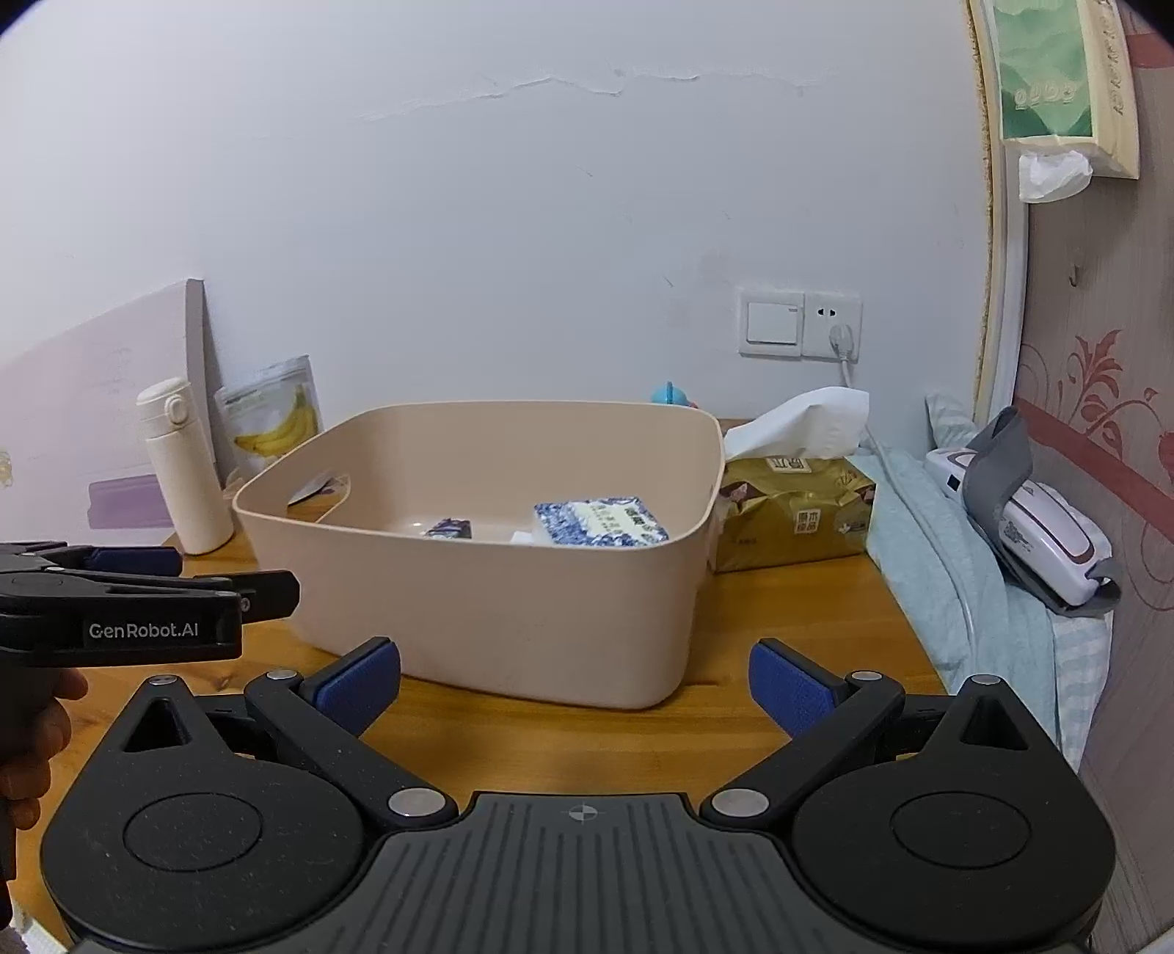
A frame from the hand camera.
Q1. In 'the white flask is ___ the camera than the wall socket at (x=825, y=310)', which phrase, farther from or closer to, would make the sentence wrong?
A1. Farther from

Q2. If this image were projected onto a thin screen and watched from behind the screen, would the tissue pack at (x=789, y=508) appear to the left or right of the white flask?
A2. Left

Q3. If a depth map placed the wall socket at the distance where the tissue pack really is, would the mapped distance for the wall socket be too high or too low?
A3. Too low

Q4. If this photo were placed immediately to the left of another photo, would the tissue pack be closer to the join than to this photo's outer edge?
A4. Yes

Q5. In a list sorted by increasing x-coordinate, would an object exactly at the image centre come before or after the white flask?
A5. After

